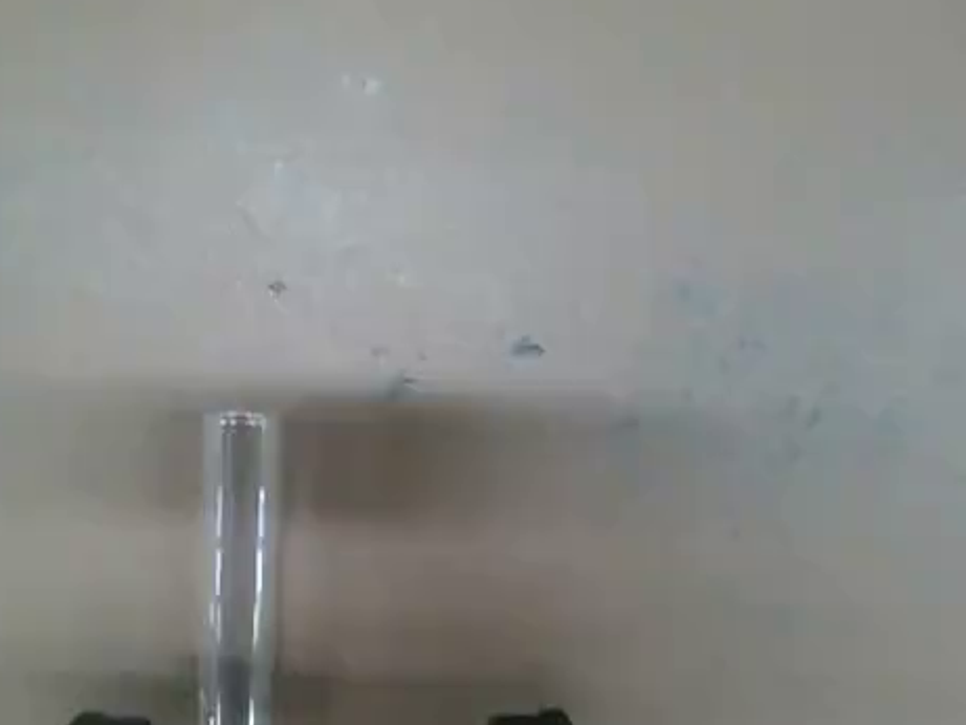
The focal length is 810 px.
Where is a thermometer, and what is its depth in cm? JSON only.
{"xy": [233, 677], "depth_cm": 20.7}
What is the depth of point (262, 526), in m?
0.201
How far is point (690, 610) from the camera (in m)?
0.207
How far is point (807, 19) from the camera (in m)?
0.185
